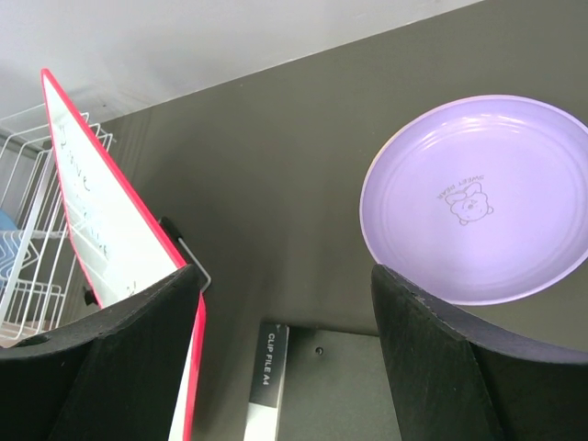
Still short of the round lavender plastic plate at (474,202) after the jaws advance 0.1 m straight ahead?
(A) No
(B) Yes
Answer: B
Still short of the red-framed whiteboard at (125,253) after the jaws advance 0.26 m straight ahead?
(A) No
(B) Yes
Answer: A
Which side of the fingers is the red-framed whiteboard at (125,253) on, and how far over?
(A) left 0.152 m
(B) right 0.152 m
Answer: A
